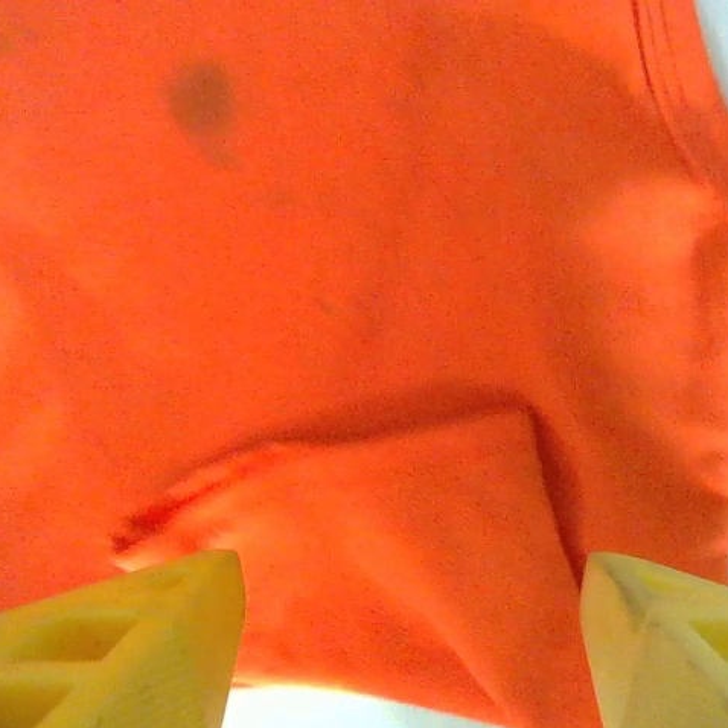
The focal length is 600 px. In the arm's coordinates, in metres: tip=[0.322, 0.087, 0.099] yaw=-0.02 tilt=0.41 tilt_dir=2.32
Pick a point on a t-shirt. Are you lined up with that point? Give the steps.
T-shirt: at (378, 503)
Spot straight below the gripper: (497, 434)
Error right in the picture ≈ -0.037 m
Error up in the picture ≈ -0.027 m
Picture right, in the arm's axes = (cos(yaw), sin(yaw)) = (cos(-0.02), sin(-0.02)) = (1.000, -0.020)
Picture up, in the arm's axes = (-sin(yaw), cos(yaw)) = (0.020, 1.000)
Move = error right · picture right + error up · picture up = -0.037 · (1.000, -0.020) + (-0.027) · (0.020, 1.000) = (-0.038, -0.026) m
Target = tip + move = (0.322, 0.087) + (-0.038, -0.026) = (0.284, 0.061) m
Distance to move = √((-0.038)² + (-0.026)²) = 0.046 m
Lined up (within 0.02 m)? 0.046 ≥ 0.02, so no
